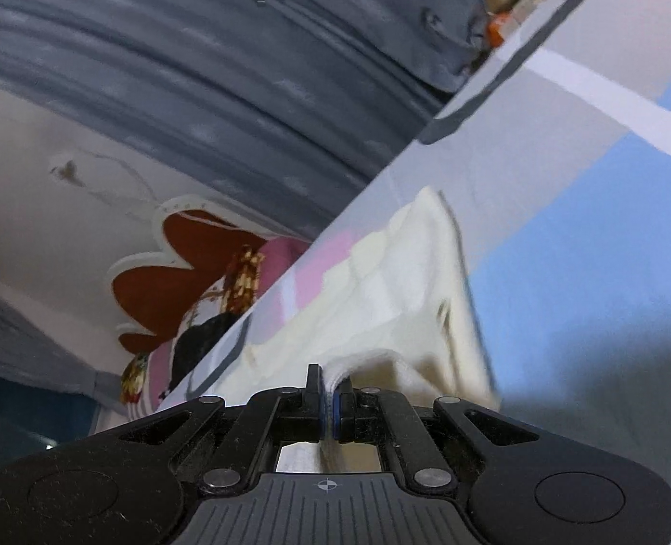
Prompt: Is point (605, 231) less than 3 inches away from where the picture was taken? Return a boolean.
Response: False

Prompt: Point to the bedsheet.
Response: (592, 243)

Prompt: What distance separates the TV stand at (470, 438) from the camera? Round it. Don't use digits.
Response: Not visible.

